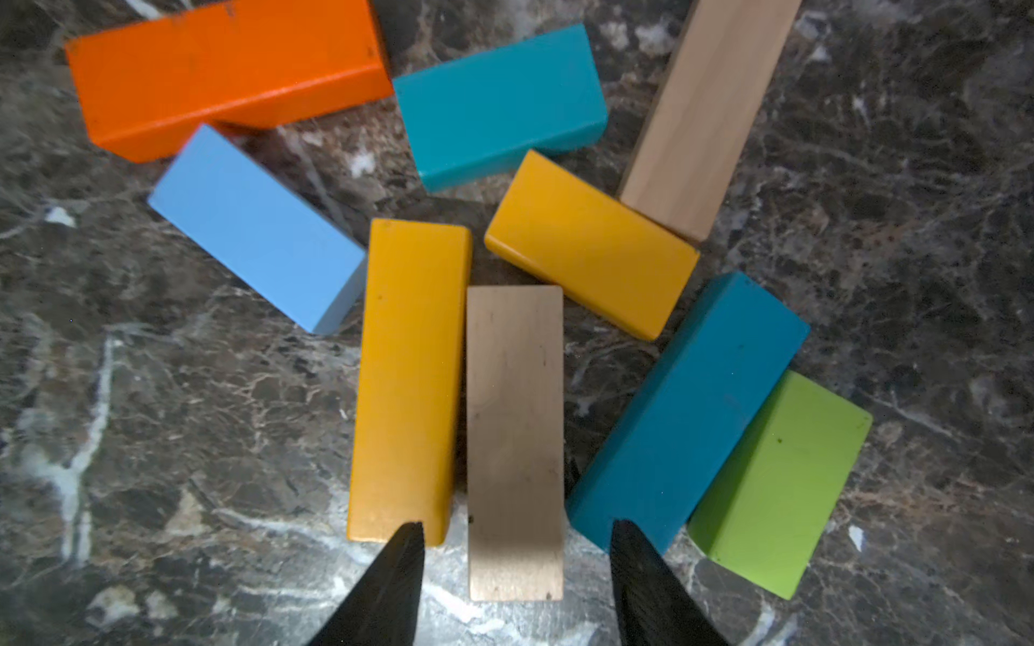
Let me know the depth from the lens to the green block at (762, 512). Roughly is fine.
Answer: Approximately 4 inches.
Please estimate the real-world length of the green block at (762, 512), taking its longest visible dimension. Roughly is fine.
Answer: That's around 2 inches.
